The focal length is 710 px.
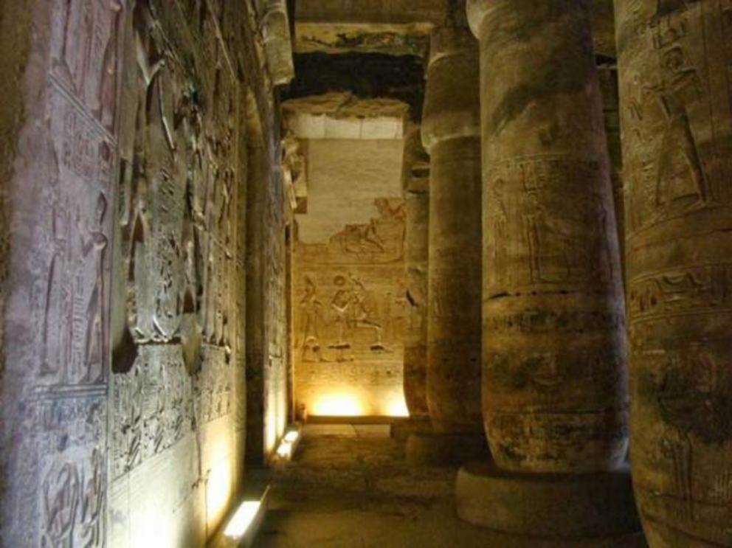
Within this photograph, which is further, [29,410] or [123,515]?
[123,515]

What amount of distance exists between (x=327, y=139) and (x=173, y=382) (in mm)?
12685

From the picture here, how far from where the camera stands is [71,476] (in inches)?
79.3

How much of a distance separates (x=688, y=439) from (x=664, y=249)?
673 millimetres

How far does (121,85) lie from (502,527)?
385cm

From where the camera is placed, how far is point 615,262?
504cm

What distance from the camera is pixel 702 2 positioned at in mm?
2535

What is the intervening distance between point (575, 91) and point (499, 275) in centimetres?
142

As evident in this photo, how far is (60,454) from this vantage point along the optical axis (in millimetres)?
1936

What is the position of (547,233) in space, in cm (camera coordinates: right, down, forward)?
(127, -28, 493)

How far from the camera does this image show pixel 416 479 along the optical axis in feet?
22.9

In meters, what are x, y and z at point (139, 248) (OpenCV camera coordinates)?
(-0.91, -0.10, 2.84)

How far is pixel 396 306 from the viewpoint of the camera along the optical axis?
15.6 m

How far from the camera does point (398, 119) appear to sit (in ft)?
43.3

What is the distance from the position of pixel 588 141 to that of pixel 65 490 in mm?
4216

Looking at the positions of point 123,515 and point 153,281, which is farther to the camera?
point 153,281

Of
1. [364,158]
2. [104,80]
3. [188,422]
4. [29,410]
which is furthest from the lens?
[364,158]

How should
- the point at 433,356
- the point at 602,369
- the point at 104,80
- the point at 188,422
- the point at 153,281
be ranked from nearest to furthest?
1. the point at 104,80
2. the point at 153,281
3. the point at 188,422
4. the point at 602,369
5. the point at 433,356

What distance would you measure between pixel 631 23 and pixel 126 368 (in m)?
2.41

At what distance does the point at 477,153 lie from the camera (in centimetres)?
821

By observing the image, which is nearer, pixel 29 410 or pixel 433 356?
pixel 29 410

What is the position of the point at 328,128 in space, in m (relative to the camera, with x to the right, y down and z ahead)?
(-0.75, -2.91, 14.10)

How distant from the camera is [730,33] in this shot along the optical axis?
2.45 meters
